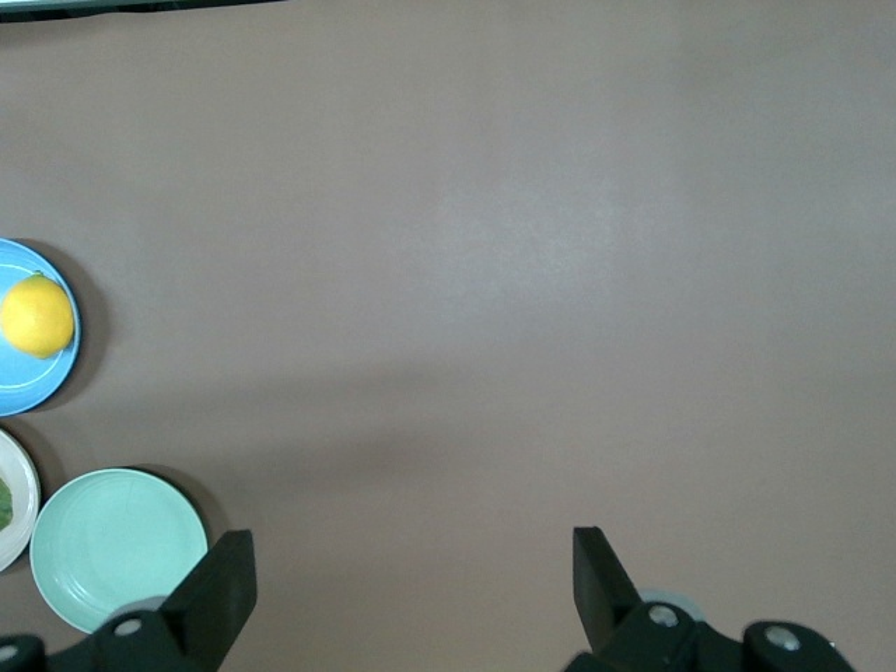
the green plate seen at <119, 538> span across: 192 millimetres
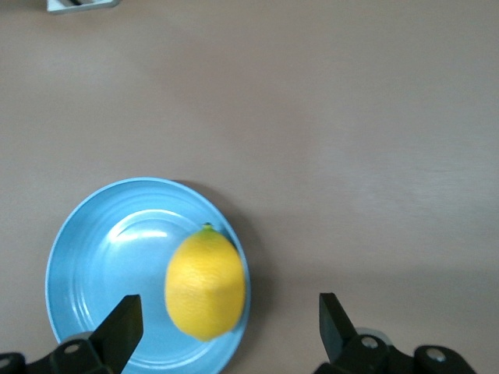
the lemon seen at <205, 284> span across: 70 millimetres
